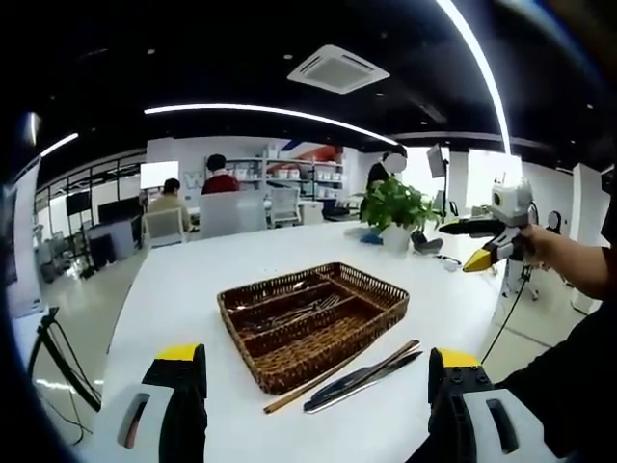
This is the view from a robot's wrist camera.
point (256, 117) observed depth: 371 cm
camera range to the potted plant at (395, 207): 79 cm
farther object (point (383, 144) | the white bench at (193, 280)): point (383, 144)
